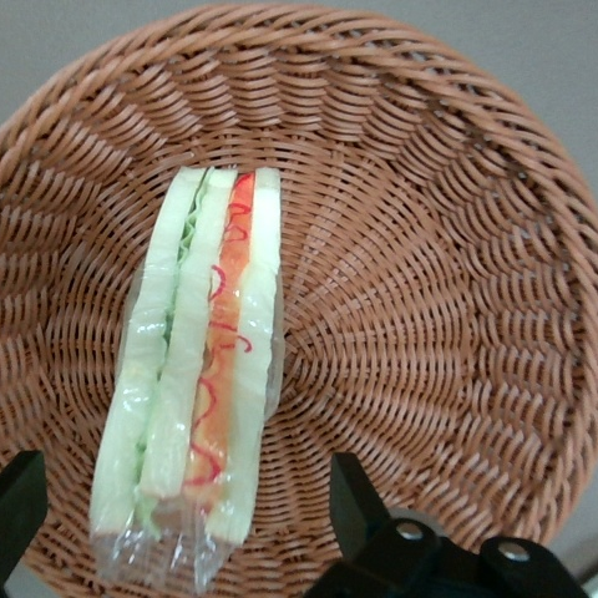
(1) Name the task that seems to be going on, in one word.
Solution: Grasping
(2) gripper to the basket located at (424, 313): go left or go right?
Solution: Hmm, right.
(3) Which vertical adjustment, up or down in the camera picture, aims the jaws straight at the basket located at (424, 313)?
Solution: Go up.
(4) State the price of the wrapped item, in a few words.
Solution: Can't tell from the photo.
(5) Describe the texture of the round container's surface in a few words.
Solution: Woven, ridged wicker strands
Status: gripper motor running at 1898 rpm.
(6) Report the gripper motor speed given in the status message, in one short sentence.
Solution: The gripper motor is running at 1898 rpm.
